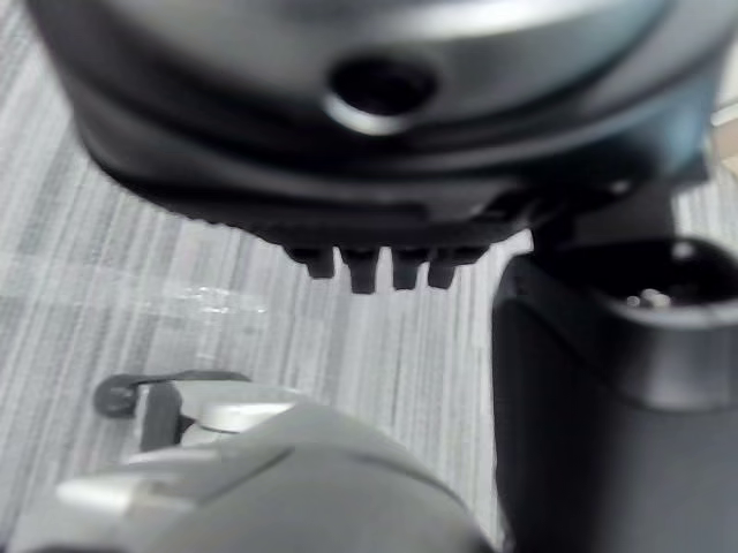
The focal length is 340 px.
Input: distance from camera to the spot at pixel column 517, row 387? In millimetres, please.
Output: 58 millimetres
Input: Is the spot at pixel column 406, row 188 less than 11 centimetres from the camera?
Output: Yes
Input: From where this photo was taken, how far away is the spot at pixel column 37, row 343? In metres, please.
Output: 0.454 metres
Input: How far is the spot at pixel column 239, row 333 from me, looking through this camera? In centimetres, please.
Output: 55.4 centimetres
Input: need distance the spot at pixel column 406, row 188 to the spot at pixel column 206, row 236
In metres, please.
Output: 0.602 metres
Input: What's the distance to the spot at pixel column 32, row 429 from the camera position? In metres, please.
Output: 0.436 metres
